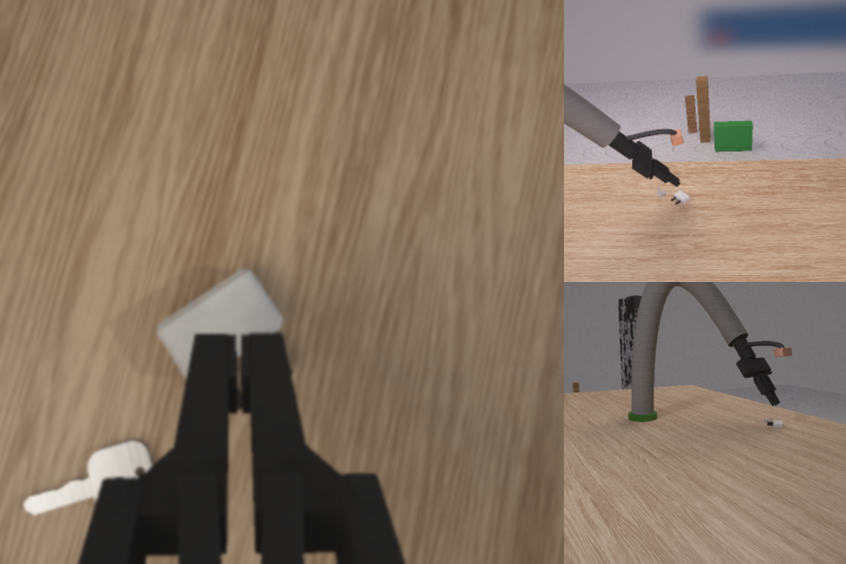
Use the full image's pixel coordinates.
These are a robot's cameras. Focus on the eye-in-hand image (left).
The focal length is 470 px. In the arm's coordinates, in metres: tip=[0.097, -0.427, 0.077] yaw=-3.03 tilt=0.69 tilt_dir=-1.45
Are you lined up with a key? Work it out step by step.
Key: at (98, 467)
Spot straight below the gripper: (240, 339)
Offset right in the picture ≈ -0.058 m
Offset up in the picture ≈ -0.050 m
Picture right, in the arm's axes = (cos(yaw), sin(yaw)) = (cos(-3.03), sin(-3.03)) = (-0.994, -0.111)
Picture up, in the arm's axes = (-sin(yaw), cos(yaw)) = (0.111, -0.994)
Move = offset right × picture right + offset up × picture up = -0.058 × (-0.994, -0.111) + (-0.050) × (0.111, -0.994) = (0.052, 0.056) m
Goal = tip + move = (0.097, -0.427) + (0.052, 0.056) = (0.149, -0.371) m
Length of the move = √(0.052² + 0.056²) = 0.076 m
Lined up (within 0.02 m)? 0.076 ≥ 0.02, so no
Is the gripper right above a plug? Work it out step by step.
Plug: at (221, 315)
Spot straight below the gripper: (240, 339)
Offset right in the picture ≈ -0.007 m
Offset up in the picture ≈ 0.010 m
Picture right, in the arm's axes = (cos(yaw), sin(yaw)) = (cos(-3.03), sin(-3.03)) = (-0.994, -0.111)
Picture up, in the arm's axes = (-sin(yaw), cos(yaw)) = (0.111, -0.994)
Move = offset right × picture right + offset up × picture up = -0.007 × (-0.994, -0.111) + 0.010 × (0.111, -0.994) = (0.008, -0.009) m
Goal = tip + move = (0.097, -0.427) + (0.008, -0.009) = (0.105, -0.436) m
Length of the move = √(0.008² + (-0.009)²) = 0.012 m
Lined up (within 0.02 m)? 0.012 < 0.02, so yes
